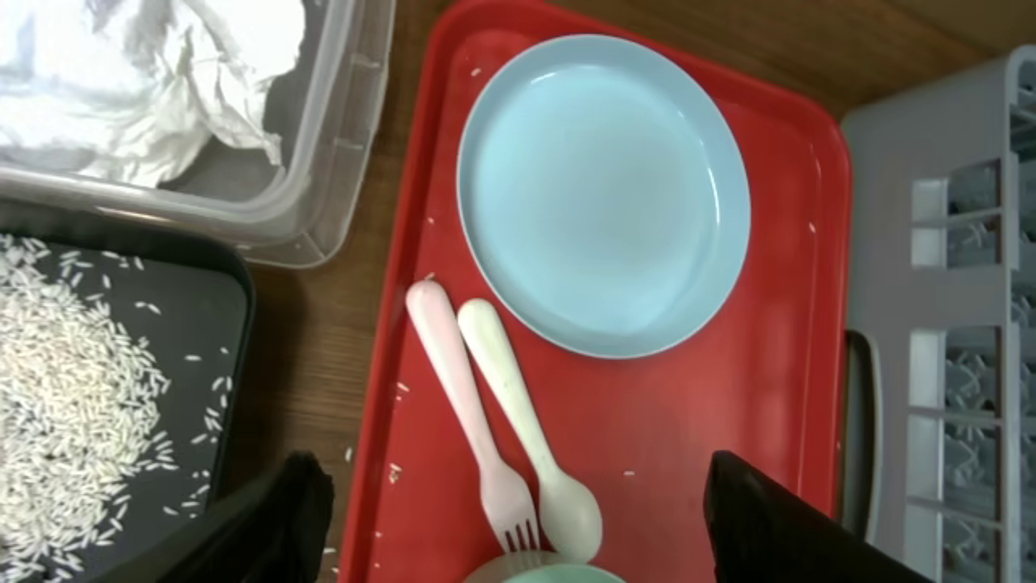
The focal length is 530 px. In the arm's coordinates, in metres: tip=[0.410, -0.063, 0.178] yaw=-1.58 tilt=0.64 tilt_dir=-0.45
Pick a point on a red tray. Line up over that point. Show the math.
Red tray: at (738, 394)
Where the gripper would land: (406, 398)
Gap right in the picture ≈ 0.208 m
Gap up in the picture ≈ -0.001 m
Picture right, in the arm's axes = (cos(yaw), sin(yaw)) = (cos(-1.58), sin(-1.58)) = (-0.009, -1.000)
Picture up, in the arm's axes = (-sin(yaw), cos(yaw)) = (1.000, -0.009)
Move = gap right · picture right + gap up · picture up = 0.208 · (-0.009, -1.000) + (-0.001) · (1.000, -0.009) = (-0.003, -0.208) m
Target = tip + move = (0.410, -0.063) + (-0.003, -0.208) = (0.407, -0.271) m
Distance to move = √((-0.003)² + (-0.208)²) = 0.208 m
Lined up before the move (within 0.02 m)? 0.208 ≥ 0.02, so no
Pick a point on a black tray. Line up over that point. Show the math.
Black tray: at (191, 280)
Where the gripper would land: (406, 398)
Gap right in the picture ≈ -0.102 m
Gap up in the picture ≈ 0.056 m
Picture right, in the arm's axes = (cos(yaw), sin(yaw)) = (cos(-1.58), sin(-1.58)) = (-0.009, -1.000)
Picture up, in the arm's axes = (-sin(yaw), cos(yaw)) = (1.000, -0.009)
Move = gap right · picture right + gap up · picture up = -0.102 · (-0.009, -1.000) + 0.056 · (1.000, -0.009) = (0.057, 0.101) m
Target = tip + move = (0.410, -0.063) + (0.057, 0.101) = (0.467, 0.038) m
Distance to move = √(0.057² + 0.101²) = 0.116 m
Lined up before the move (within 0.02 m)? 0.116 ≥ 0.02, so no
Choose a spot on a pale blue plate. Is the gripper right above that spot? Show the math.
Pale blue plate: at (602, 183)
Where the gripper would land: (406, 398)
Gap right in the picture ≈ 0.111 m
Gap up in the picture ≈ 0.125 m
Picture right, in the arm's axes = (cos(yaw), sin(yaw)) = (cos(-1.58), sin(-1.58)) = (-0.009, -1.000)
Picture up, in the arm's axes = (-sin(yaw), cos(yaw)) = (1.000, -0.009)
Move = gap right · picture right + gap up · picture up = 0.111 · (-0.009, -1.000) + 0.125 · (1.000, -0.009) = (0.124, -0.112) m
Target = tip + move = (0.410, -0.063) + (0.124, -0.112) = (0.534, -0.175) m
Distance to move = √(0.124² + (-0.112)²) = 0.167 m
Lined up (within 0.02 m)? 0.167 ≥ 0.02, so no
